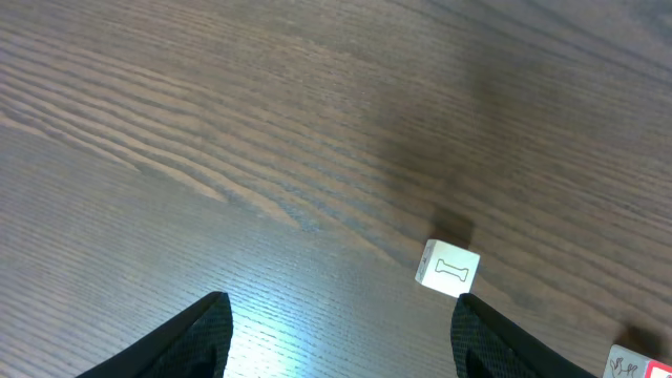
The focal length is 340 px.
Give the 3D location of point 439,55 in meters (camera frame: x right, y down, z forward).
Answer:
(0.079, -0.106, 0.267)

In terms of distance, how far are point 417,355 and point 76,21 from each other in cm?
38.3

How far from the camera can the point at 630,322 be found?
0.768ft

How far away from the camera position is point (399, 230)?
250 mm

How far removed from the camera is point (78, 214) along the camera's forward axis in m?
0.263

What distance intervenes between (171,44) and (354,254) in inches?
8.90

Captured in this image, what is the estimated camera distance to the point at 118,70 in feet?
0.912

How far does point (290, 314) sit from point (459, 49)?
0.240m

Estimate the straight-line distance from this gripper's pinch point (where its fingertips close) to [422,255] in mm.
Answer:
164

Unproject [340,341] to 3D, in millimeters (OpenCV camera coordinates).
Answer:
(1, 108, 241)

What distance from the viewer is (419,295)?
0.798 feet

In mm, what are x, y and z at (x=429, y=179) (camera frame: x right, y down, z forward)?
(68, -8, 254)

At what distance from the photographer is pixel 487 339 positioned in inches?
2.87

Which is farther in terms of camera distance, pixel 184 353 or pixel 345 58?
pixel 345 58

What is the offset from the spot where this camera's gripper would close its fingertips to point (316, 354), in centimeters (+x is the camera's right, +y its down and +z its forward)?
(-1.5, 8.3, 14.6)

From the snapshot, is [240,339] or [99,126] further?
[99,126]

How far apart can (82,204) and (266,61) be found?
7.18 inches

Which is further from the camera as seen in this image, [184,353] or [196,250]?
[196,250]

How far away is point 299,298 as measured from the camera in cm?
24.7

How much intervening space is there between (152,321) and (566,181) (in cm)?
32.2

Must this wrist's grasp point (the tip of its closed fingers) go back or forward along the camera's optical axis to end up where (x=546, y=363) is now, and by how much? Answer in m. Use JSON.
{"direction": "back", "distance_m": 0.036}

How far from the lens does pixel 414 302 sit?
243mm

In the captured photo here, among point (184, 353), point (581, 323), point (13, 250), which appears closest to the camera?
point (184, 353)

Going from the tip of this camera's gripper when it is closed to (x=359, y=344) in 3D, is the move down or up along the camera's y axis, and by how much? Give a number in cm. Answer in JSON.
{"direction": "down", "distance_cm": 7.6}

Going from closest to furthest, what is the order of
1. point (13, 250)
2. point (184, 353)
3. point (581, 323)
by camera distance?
point (184, 353) < point (581, 323) < point (13, 250)

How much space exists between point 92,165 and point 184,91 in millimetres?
92

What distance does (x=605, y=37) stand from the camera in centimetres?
26.3
